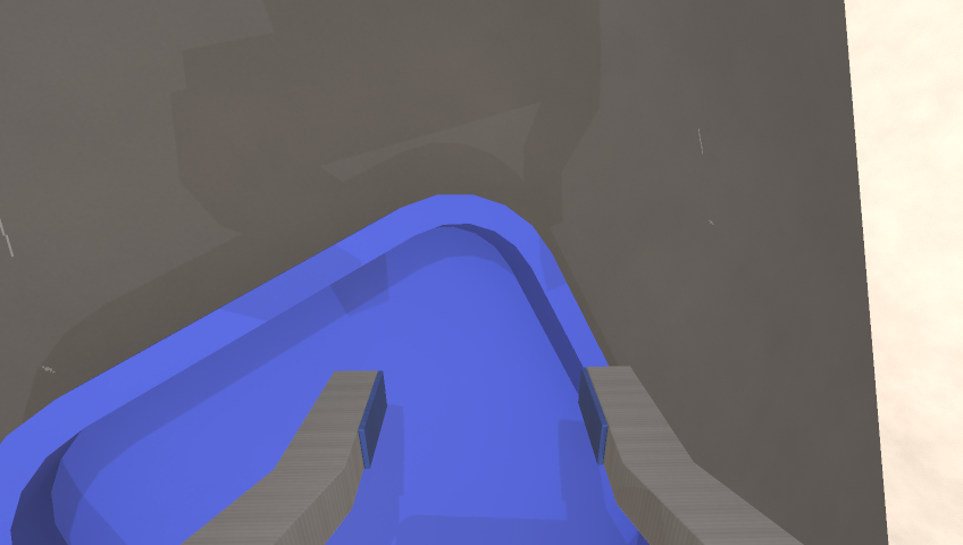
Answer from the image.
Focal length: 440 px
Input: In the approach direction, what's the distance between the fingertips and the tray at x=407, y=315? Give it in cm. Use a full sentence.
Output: Along the tool axis, the tray at x=407, y=315 sits beyond the tool tip by 2.9 centimetres.
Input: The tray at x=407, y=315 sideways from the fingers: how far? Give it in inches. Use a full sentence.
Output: The lateral move that lines the hand up with the tray at x=407, y=315 is 0.8 inches left.
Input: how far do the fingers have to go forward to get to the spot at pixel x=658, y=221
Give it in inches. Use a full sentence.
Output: The along-axis distance from the fingertips to the spot at pixel x=658, y=221 works out to 2.8 inches.
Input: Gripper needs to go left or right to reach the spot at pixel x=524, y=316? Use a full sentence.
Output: To grasp the spot at pixel x=524, y=316, the jaws have to slide right.
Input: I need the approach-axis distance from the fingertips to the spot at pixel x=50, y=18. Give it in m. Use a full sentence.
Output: The forward offset of the spot at pixel x=50, y=18 from the gripper's fingertips along the gripper's pointing direction is 0.031 metres.
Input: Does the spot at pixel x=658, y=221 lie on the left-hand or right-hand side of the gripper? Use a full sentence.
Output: The side of the gripper that the spot at pixel x=658, y=221 is on is the right.
